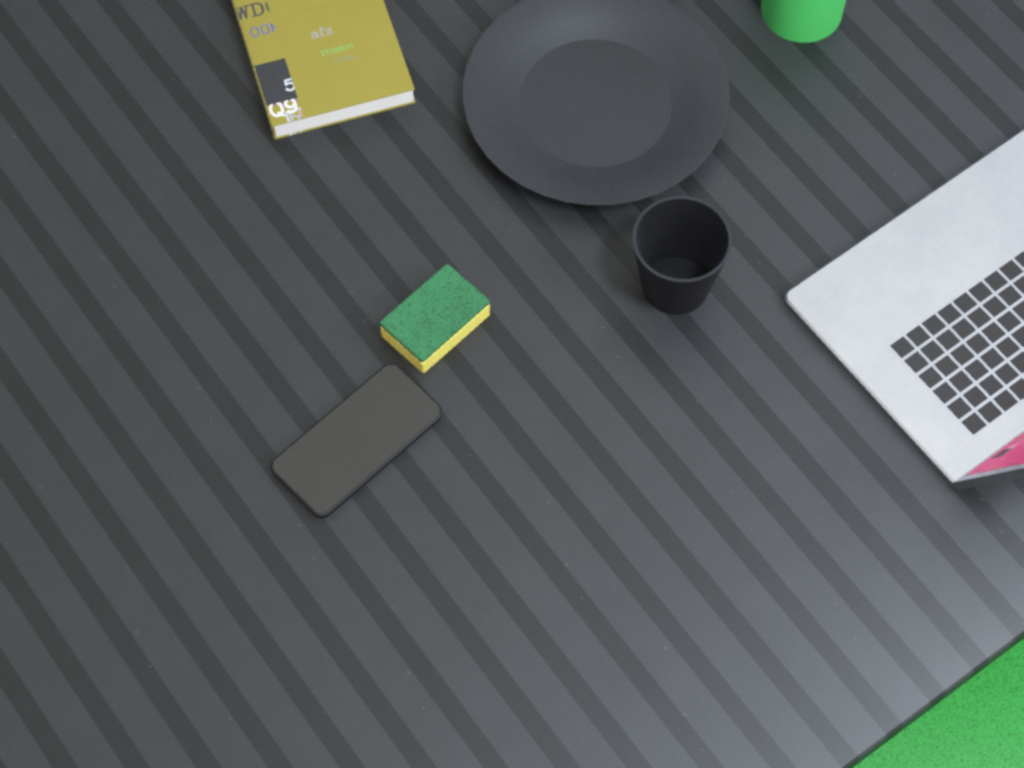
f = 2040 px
The distance between the camera and the plate located at (596, 97) comes out to 6.5 ft.
The photo places the cup located at (680, 252) at a depth of 6.2 ft.
The phone located at (356, 440) is at a depth of 5.9 ft.
